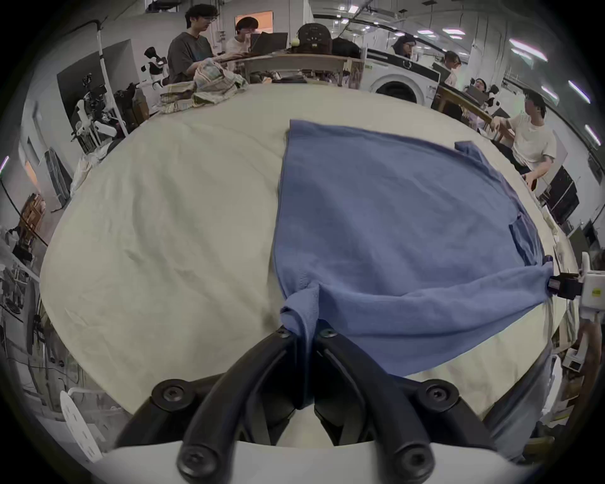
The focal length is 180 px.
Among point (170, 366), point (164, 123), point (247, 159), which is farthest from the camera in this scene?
point (164, 123)

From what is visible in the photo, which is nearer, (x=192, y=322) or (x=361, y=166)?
(x=192, y=322)

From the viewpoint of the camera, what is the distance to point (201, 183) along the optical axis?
0.207 m

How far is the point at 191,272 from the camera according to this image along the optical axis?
0.484 ft

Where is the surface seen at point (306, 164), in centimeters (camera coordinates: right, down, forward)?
(0.5, -10.5, 22.8)

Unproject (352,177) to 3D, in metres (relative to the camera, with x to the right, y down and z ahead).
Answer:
(0.064, -0.084, 0.218)

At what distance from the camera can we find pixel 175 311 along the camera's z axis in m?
0.128

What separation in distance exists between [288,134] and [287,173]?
11.3 cm

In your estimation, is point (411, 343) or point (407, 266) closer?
point (411, 343)

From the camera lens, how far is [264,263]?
0.513 ft

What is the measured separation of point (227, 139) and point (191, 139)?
0.308ft

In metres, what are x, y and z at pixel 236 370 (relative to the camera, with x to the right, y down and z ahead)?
(-0.027, 0.052, 0.058)

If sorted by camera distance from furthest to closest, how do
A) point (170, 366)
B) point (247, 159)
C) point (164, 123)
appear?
point (164, 123) > point (247, 159) > point (170, 366)

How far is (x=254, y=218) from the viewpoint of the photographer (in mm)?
180

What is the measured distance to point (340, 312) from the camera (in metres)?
0.127

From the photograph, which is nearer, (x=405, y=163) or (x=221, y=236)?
(x=221, y=236)

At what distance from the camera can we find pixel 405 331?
4.99 inches

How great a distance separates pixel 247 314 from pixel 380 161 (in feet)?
0.893

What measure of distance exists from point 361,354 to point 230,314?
10.8 cm

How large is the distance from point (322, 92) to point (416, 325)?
73.8 centimetres

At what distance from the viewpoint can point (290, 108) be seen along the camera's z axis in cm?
36.6

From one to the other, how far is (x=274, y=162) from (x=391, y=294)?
21.4cm

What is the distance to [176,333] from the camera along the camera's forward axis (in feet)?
0.392
